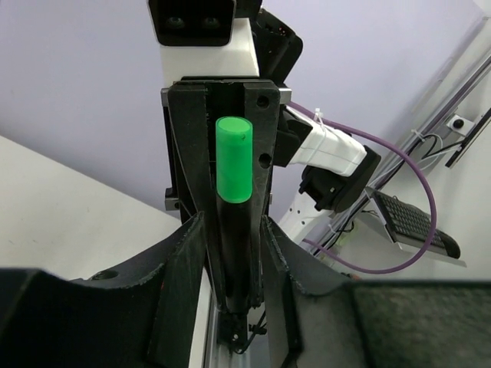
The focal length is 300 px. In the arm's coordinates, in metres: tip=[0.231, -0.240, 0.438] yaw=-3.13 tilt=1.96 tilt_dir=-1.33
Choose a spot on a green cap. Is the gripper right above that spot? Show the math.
Green cap: pixel (234, 130)
Where the gripper would land: (232, 221)
Offset right in the image ≈ -0.022 m
Offset up in the image ≈ -0.006 m (measured in the arm's xy plane; from this camera angle, the point appears above the landing spot)
Image right, in the arm's axes = (cos(yaw), sin(yaw)) = (cos(-3.13), sin(-3.13)) = (-1.000, -0.012)
Image up, in the arm's axes = (-sin(yaw), cos(yaw)) = (0.012, -1.000)
Move = offset right · image right + offset up · image up = -0.022 · (-1.000, -0.012) + (-0.006) · (0.012, -1.000) = (0.022, 0.006) m
Target = tip + move = (0.231, -0.240) + (0.022, 0.006) = (0.253, -0.234) m
Length of the move = √(0.022² + 0.006²) = 0.023 m
Lined up (within 0.02 m)? 0.023 ≥ 0.02, so no
